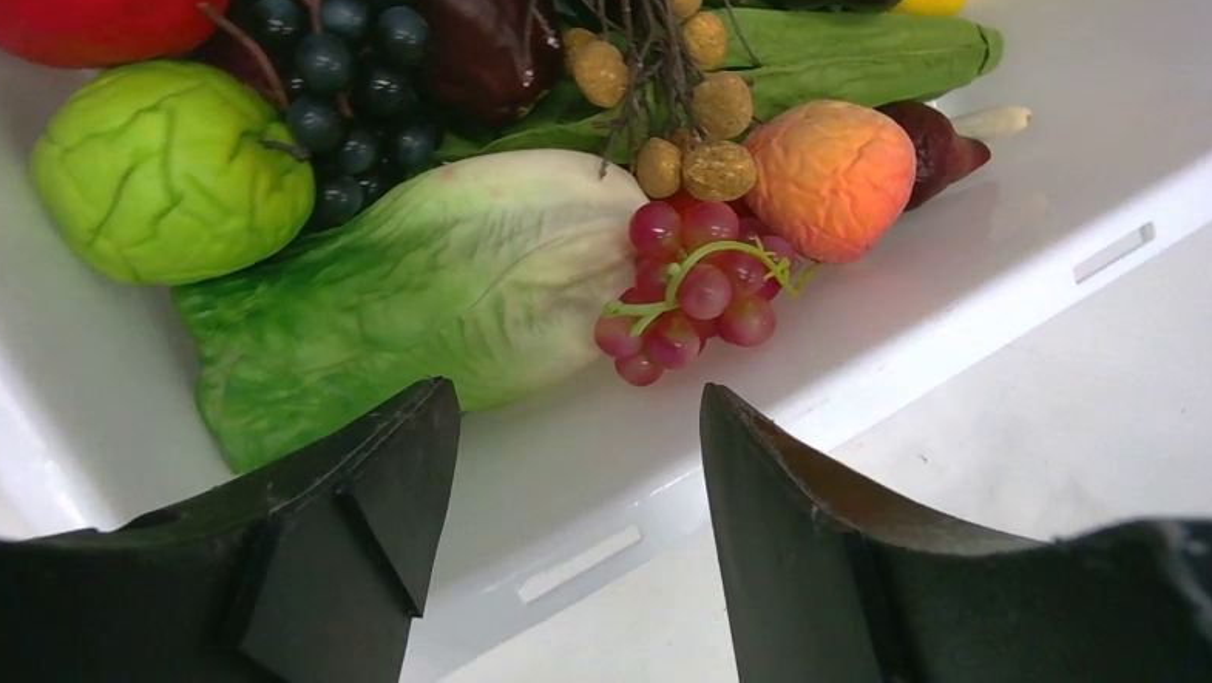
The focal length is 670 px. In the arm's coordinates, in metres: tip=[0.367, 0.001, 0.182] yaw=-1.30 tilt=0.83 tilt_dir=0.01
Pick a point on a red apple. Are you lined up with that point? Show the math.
Red apple: at (81, 3)
Going straight down, the gripper lands at: (516, 342)
Offset right in the picture ≈ -0.111 m
Offset up in the picture ≈ 0.091 m
Picture right, in the arm's axes = (cos(yaw), sin(yaw)) = (cos(-1.30), sin(-1.30)) = (0.267, -0.964)
Picture up, in the arm's axes = (-sin(yaw), cos(yaw)) = (0.964, 0.267)
Move = offset right · picture right + offset up · picture up = -0.111 · (0.267, -0.964) + 0.091 · (0.964, 0.267) = (0.058, 0.131) m
New position = tip + move = (0.367, 0.001) + (0.058, 0.131) = (0.425, 0.132) m
Distance to move = √(0.058² + 0.131²) = 0.143 m
Lined up (within 0.02 m)? 0.143 ≥ 0.02, so no
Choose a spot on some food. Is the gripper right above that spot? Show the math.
Food: at (172, 181)
Going straight down, the gripper lands at: (516, 342)
Offset right in the picture ≈ -0.097 m
Offset up in the picture ≈ 0.051 m
Picture right, in the arm's axes = (cos(yaw), sin(yaw)) = (cos(-1.30), sin(-1.30)) = (0.267, -0.964)
Picture up, in the arm's axes = (-sin(yaw), cos(yaw)) = (0.964, 0.267)
Move = offset right · picture right + offset up · picture up = -0.097 · (0.267, -0.964) + 0.051 · (0.964, 0.267) = (0.023, 0.107) m
New position = tip + move = (0.367, 0.001) + (0.023, 0.107) = (0.390, 0.108) m
Distance to move = √(0.023² + 0.107²) = 0.109 m
Lined up (within 0.02 m)? 0.109 ≥ 0.02, so no
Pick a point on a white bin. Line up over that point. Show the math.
White bin: at (71, 444)
Going straight down, the gripper lands at: (516, 342)
Offset right in the picture ≈ -0.113 m
Offset up in the picture ≈ -0.013 m
Picture right, in the arm's axes = (cos(yaw), sin(yaw)) = (cos(-1.30), sin(-1.30)) = (0.267, -0.964)
Picture up, in the arm's axes = (-sin(yaw), cos(yaw)) = (0.964, 0.267)
Move = offset right · picture right + offset up · picture up = -0.113 · (0.267, -0.964) + (-0.013) · (0.964, 0.267) = (-0.043, 0.105) m
New position = tip + move = (0.367, 0.001) + (-0.043, 0.105) = (0.324, 0.106) m
Distance to move = √((-0.043)² + 0.105²) = 0.113 m
Lined up before the move (within 0.02 m)? 0.113 ≥ 0.02, so no
